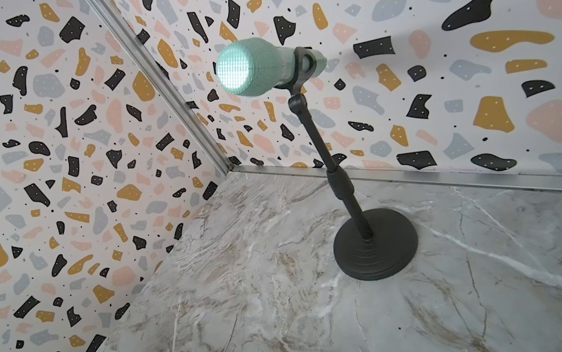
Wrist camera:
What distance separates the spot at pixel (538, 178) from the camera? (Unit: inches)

18.8in

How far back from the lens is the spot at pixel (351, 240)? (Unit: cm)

50.6cm

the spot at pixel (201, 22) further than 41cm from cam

Yes

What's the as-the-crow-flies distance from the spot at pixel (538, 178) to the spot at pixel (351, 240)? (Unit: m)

0.234m

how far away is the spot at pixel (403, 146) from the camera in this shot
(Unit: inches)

22.9in

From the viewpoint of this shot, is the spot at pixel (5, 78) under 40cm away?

No

